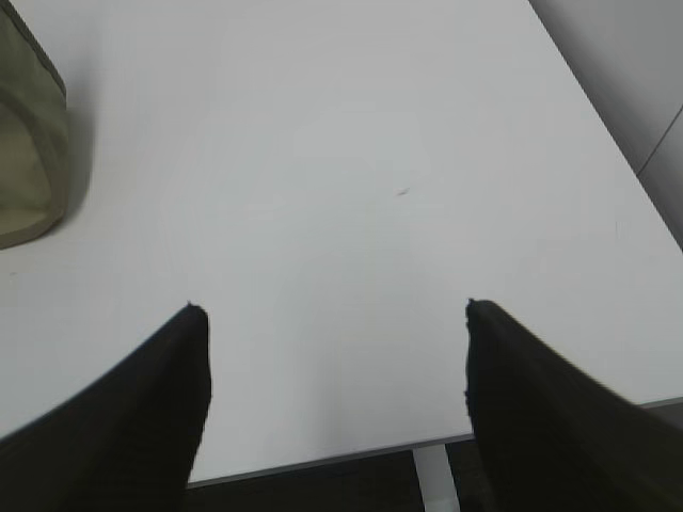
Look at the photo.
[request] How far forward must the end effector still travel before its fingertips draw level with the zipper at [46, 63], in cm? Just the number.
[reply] 34.2
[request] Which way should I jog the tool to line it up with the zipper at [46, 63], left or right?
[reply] left
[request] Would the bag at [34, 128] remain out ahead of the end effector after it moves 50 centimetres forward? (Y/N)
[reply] N
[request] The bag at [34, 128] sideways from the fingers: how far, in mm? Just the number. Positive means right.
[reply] -205
